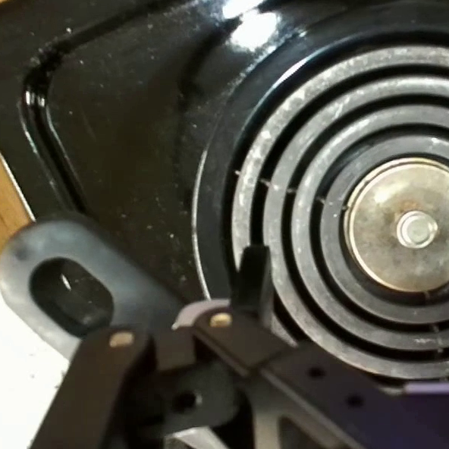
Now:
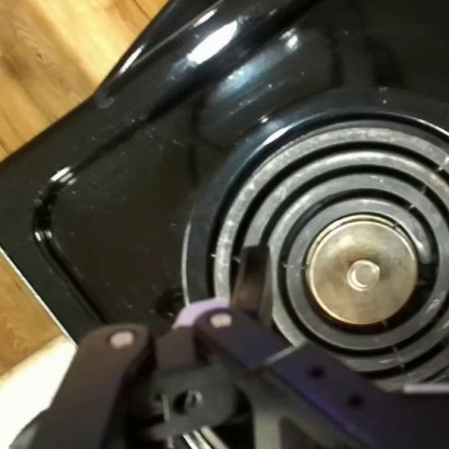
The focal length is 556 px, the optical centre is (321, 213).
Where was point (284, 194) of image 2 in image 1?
[339, 112]
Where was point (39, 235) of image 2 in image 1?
[28, 100]
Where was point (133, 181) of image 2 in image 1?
[156, 63]
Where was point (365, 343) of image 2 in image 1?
[400, 315]
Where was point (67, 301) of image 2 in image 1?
[48, 193]
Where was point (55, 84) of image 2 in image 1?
hidden
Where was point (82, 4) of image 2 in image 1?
out of view
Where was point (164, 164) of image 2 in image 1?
[199, 49]
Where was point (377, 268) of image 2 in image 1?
[434, 226]
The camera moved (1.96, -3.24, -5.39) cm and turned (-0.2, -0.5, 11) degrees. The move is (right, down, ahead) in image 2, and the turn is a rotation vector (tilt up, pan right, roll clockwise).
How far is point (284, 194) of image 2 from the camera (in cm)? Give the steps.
Same point in image 1: (339, 112)
Lens distortion: small
Without the rotation = (339, 112) rotated by (0.2, 0.5, -11) degrees = (324, 108)
Shift in y = 108 - 194 = -86 px
Pixels from centre = 108 - 213 = -105 px
Depth = (focal length * move down - pixels from centre * move ahead) / shift = (556 * (-3.24) - (-105) * (-5.39)) / (-86) = (-1801.44 - 565.95) / (-86) = -2367.39 / (-86) = 27.5 cm
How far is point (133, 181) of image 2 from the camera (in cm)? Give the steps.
Same point in image 1: (156, 63)
Lens distortion: small
Without the rotation = (156, 63) rotated by (0.2, 0.5, -11) degrees = (135, 95)
Shift in y = 95 - 181 = -86 px
Pixels from centre = 95 - 213 = -118 px
Depth = (focal length * move down - pixels from centre * move ahead) / shift = (556 * (-3.24) - (-118) * (-5.39)) / (-86) = (-1801.44 - 636.02) / (-86) = -2437.46 / (-86) = 28.3 cm
